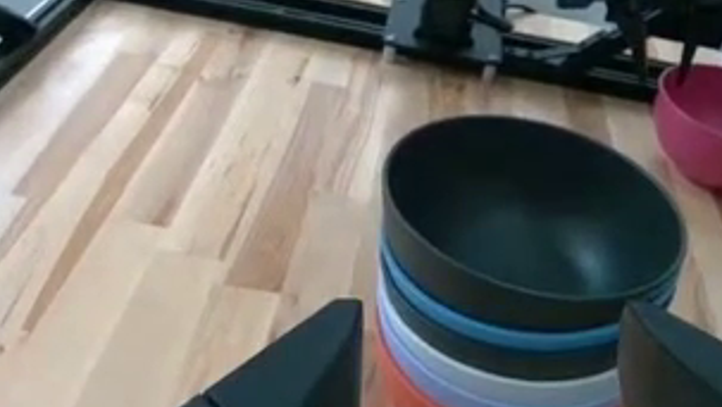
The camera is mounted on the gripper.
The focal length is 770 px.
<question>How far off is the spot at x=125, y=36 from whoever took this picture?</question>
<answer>30.7 in</answer>
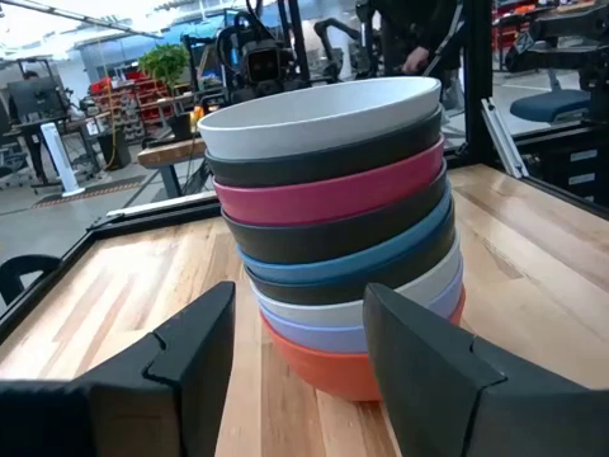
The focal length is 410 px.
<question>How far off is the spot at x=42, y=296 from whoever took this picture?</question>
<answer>22.1 in</answer>
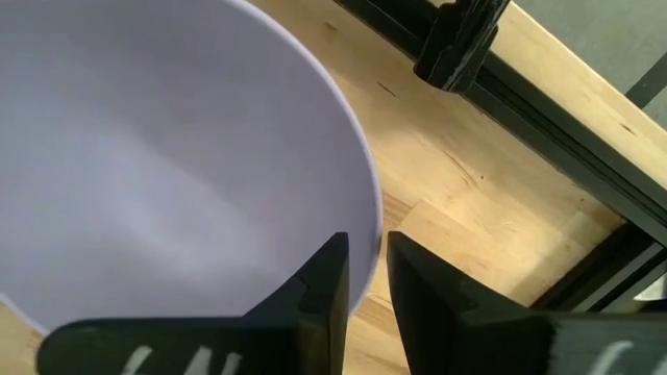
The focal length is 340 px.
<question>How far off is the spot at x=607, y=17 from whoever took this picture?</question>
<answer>35.9 in</answer>
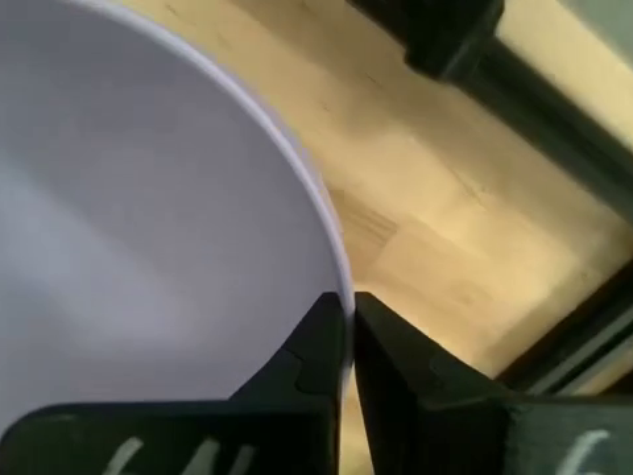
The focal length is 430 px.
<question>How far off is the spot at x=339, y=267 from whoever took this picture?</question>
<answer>3.9 in</answer>
